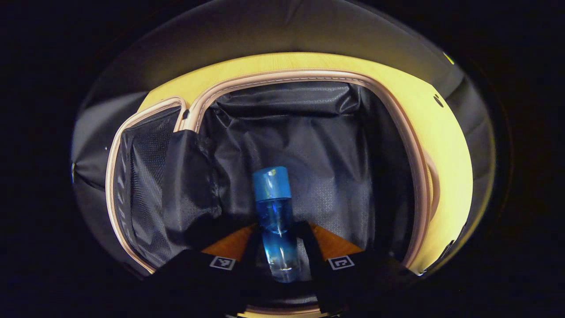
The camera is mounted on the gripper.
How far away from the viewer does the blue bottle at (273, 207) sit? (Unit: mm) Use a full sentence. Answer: The blue bottle at (273, 207) sits 121mm from the camera.
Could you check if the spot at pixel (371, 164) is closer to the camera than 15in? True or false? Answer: True.
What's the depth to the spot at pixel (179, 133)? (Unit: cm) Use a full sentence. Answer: The depth of the spot at pixel (179, 133) is 11.5cm.
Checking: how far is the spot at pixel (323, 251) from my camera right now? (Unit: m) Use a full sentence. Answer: The camera is separated from the spot at pixel (323, 251) by 0.079m.
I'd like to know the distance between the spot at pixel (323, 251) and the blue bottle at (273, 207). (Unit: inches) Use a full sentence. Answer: The straight-line distance between the spot at pixel (323, 251) and the blue bottle at (273, 207) is 2.4in.
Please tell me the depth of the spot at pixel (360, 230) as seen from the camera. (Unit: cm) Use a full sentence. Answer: The spot at pixel (360, 230) is at a depth of 13.6cm.
